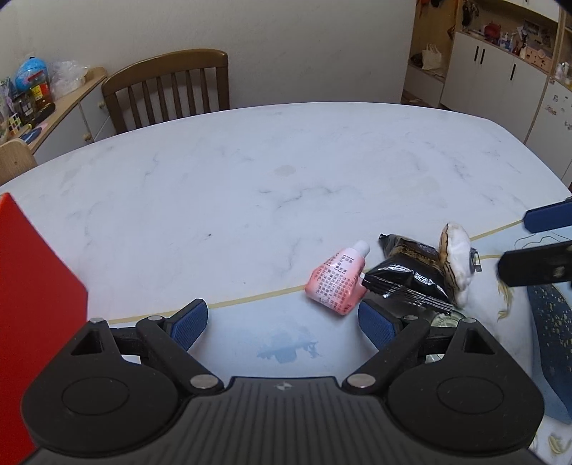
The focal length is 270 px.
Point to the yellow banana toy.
I don't see any yellow banana toy in this image.

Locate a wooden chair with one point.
(173, 63)

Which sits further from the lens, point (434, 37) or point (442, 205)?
Point (434, 37)

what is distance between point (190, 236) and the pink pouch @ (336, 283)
Approximately 0.124 meters

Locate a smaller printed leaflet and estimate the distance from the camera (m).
The camera can't see the smaller printed leaflet from here.

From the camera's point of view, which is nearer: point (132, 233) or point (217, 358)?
Point (217, 358)

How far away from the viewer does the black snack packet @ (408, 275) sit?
Approximately 0.143 meters

